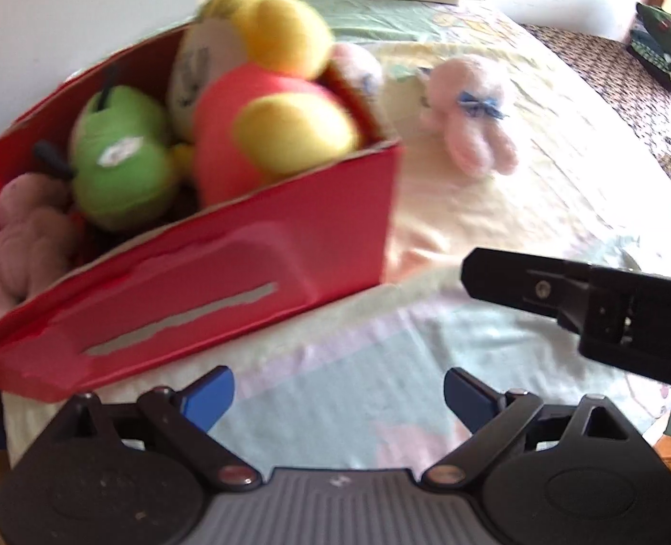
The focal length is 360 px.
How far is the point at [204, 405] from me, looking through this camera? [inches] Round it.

4

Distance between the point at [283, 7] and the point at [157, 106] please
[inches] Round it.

4

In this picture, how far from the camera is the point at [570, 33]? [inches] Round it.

25

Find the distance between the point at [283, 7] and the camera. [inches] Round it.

5

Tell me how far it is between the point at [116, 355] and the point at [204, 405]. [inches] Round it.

5

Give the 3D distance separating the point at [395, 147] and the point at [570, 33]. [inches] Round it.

40

